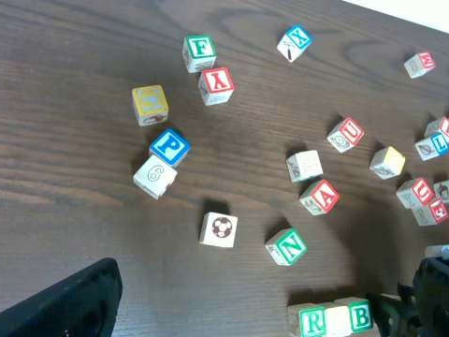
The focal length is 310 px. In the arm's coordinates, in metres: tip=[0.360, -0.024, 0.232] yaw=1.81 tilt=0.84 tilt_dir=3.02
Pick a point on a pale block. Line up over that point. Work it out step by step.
Pale block: at (220, 224)
Going straight down, the gripper lands at: (176, 269)
Error right in the image ≈ 0.035 m
Error up in the image ≈ 0.044 m
Image right, in the arm's axes = (cos(yaw), sin(yaw)) = (cos(1.81), sin(1.81)) = (-0.237, 0.972)
Image up, in the arm's axes = (-sin(yaw), cos(yaw)) = (-0.972, -0.237)
Move = error right · image right + error up · image up = 0.035 · (-0.237, 0.972) + 0.044 · (-0.972, -0.237) = (-0.051, 0.024) m
Target = tip + move = (0.360, -0.024) + (-0.051, 0.024) = (0.309, 0.000) m
Length of the move = √((-0.051)² + 0.024²) = 0.056 m
Already lined up (within 0.02 m)? 0.056 ≥ 0.02, so no
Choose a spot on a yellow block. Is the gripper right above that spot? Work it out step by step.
Yellow block: at (149, 99)
Going straight down, the gripper lands at: (176, 269)
Error right in the image ≈ -0.047 m
Error up in the image ≈ 0.166 m
Image right, in the arm's axes = (cos(yaw), sin(yaw)) = (cos(1.81), sin(1.81)) = (-0.237, 0.972)
Image up, in the arm's axes = (-sin(yaw), cos(yaw)) = (-0.972, -0.237)
Move = error right · image right + error up · image up = -0.047 · (-0.237, 0.972) + 0.166 · (-0.972, -0.237) = (-0.150, -0.085) m
Target = tip + move = (0.360, -0.024) + (-0.150, -0.085) = (0.210, -0.109) m
Length of the move = √((-0.150)² + (-0.085)²) = 0.172 m
Lined up (within 0.02 m)? 0.172 ≥ 0.02, so no
